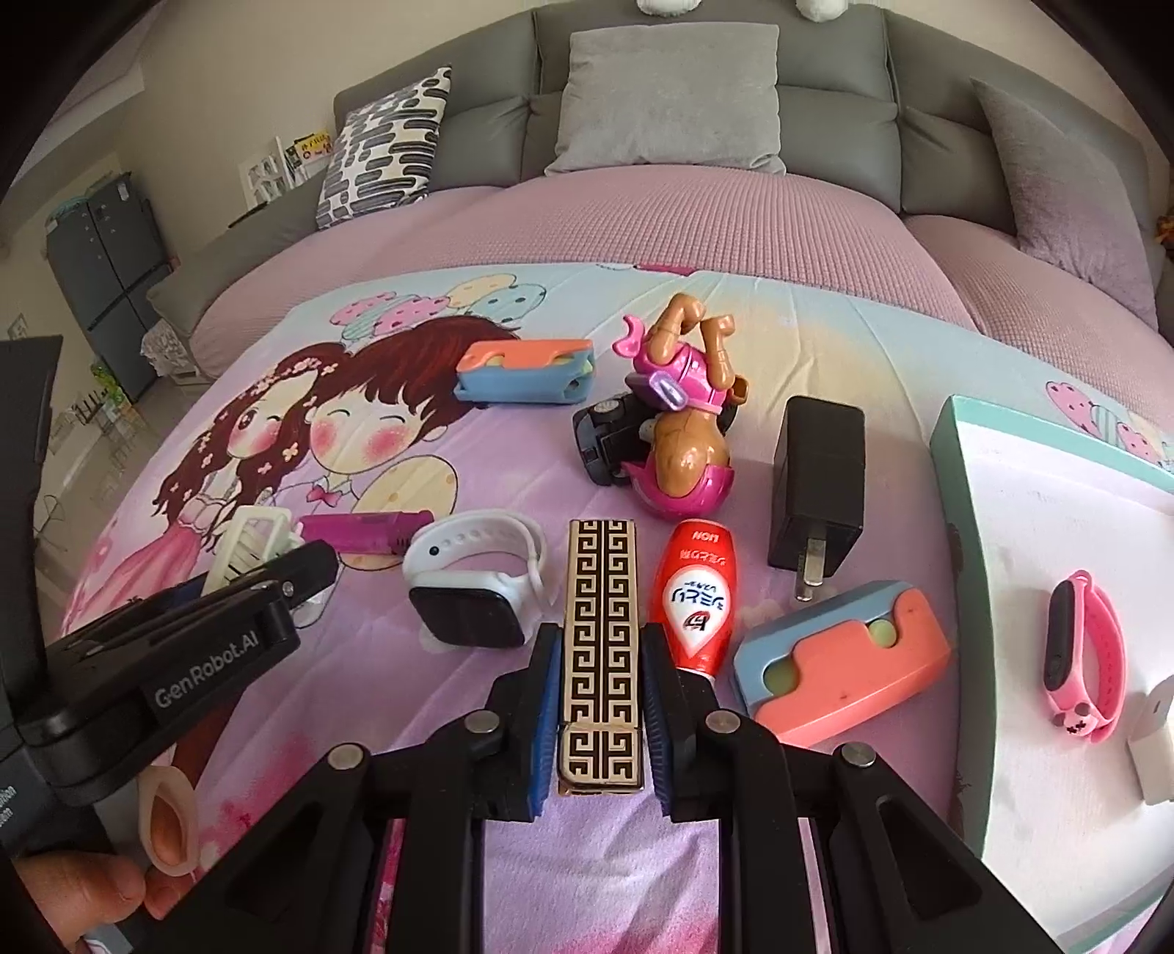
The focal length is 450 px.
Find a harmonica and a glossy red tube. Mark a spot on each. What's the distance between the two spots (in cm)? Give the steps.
Harmonica: pixel (600, 646), depth ~ 10.9 cm
Glossy red tube: pixel (698, 595), depth ~ 13.5 cm
Offset across the image ~ 3.1 cm
Depth offset = 13.5 - 10.9 = 2.6 cm
Straight-line distance = sqrt(offset across the image**2 + depth offset**2) = sqrt(3.1**2 + 2.6**2) = 4.0 cm
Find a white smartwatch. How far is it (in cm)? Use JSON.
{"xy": [478, 579], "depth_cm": 13.2}
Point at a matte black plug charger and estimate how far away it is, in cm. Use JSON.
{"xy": [819, 478], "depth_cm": 12.9}
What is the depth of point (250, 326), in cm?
62.0
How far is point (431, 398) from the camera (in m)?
0.237
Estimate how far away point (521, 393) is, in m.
0.214
